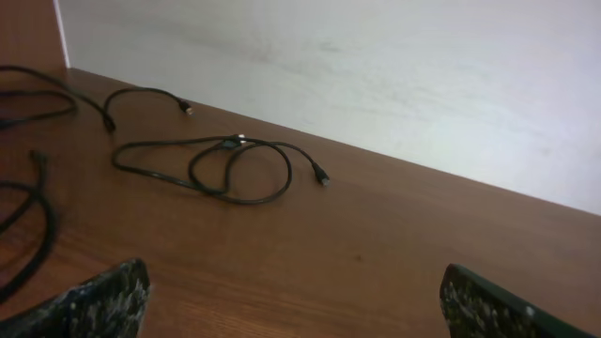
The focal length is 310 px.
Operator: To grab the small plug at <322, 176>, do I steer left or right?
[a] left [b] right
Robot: [b] right
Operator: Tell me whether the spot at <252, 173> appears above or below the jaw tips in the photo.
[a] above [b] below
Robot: [a] above
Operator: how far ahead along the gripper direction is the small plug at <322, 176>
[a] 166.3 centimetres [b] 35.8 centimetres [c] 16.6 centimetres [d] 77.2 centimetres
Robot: [b] 35.8 centimetres
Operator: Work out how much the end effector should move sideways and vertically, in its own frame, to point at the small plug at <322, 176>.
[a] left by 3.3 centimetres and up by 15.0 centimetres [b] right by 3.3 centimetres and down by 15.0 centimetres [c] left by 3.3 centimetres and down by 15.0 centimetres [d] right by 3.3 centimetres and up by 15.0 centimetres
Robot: [b] right by 3.3 centimetres and down by 15.0 centimetres
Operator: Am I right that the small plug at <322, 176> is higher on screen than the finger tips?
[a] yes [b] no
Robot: [a] yes
